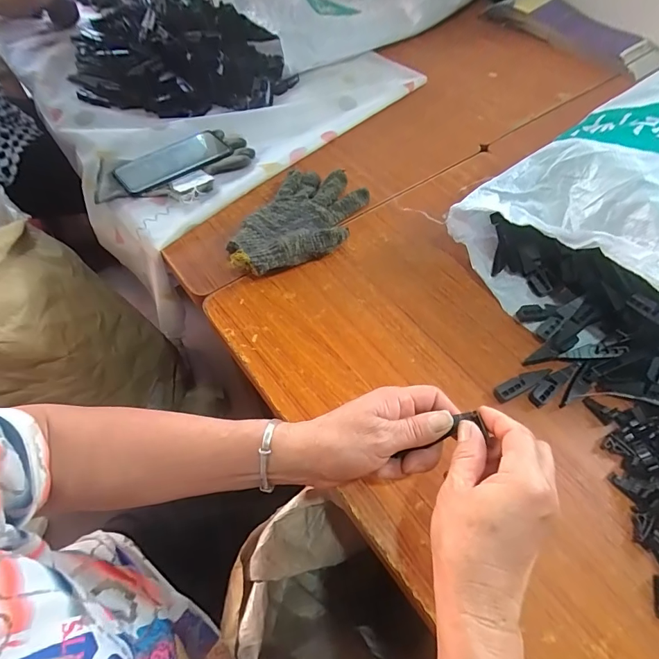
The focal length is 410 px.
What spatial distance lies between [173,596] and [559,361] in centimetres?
43.6

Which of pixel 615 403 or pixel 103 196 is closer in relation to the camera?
pixel 615 403

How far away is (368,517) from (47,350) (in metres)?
0.548

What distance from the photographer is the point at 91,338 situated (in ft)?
2.279

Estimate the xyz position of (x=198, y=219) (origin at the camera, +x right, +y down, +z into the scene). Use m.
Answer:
(-0.172, -0.145, 0.540)

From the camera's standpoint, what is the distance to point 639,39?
785mm

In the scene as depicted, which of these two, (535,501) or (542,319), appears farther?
(542,319)

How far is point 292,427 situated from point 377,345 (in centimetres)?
16.2

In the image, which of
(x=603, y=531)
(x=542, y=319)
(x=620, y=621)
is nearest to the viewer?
(x=620, y=621)

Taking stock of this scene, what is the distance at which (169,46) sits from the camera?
2.388ft

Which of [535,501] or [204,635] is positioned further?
[204,635]

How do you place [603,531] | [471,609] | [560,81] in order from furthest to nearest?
[560,81]
[603,531]
[471,609]

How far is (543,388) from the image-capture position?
16.25 inches

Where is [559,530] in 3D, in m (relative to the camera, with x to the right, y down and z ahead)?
(0.198, 0.172, 0.351)

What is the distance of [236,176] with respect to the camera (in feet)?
1.944

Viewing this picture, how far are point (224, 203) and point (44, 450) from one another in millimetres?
369

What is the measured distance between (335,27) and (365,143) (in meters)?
0.300

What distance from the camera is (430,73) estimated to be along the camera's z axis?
0.762 metres

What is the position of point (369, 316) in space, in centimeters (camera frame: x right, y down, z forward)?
(4.6, -1.5, 47.1)

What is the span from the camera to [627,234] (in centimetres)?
38.8

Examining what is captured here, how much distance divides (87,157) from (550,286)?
0.654 m

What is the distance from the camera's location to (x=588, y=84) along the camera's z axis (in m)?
0.752

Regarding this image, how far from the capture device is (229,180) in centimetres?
58.5
